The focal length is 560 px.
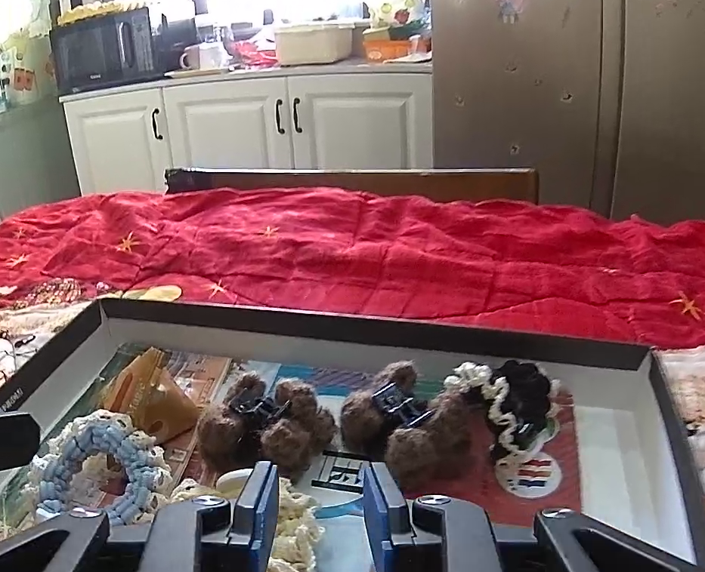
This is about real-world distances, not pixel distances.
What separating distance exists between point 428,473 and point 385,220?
31.0 cm

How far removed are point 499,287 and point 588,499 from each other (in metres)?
0.20

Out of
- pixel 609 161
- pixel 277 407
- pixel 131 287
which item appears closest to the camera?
pixel 277 407

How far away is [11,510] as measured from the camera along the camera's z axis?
214 mm

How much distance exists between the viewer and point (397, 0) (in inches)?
67.07

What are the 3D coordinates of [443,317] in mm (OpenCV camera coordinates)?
(60, 20, 364)

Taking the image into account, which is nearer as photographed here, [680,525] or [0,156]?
[680,525]

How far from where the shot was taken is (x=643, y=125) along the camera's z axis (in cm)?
117.4

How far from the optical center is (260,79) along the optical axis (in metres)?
1.70

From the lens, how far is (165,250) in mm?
469

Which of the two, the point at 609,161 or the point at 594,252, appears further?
the point at 609,161

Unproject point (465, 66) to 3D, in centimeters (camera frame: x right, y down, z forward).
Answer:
(26.5, -51.2, 122.3)

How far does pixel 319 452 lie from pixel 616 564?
0.18 metres

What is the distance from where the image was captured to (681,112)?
113.1 centimetres

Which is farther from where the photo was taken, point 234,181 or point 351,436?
point 234,181

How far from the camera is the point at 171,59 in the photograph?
1839 mm

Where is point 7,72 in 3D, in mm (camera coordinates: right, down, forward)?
(-1279, -844, 1734)

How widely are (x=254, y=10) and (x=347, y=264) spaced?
196.0 cm

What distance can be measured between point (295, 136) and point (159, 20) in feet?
2.16

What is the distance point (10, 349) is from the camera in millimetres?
354

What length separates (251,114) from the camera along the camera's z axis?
1752 millimetres

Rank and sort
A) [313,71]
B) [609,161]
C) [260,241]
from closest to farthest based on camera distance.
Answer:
[260,241]
[609,161]
[313,71]

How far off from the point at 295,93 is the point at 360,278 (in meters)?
1.43
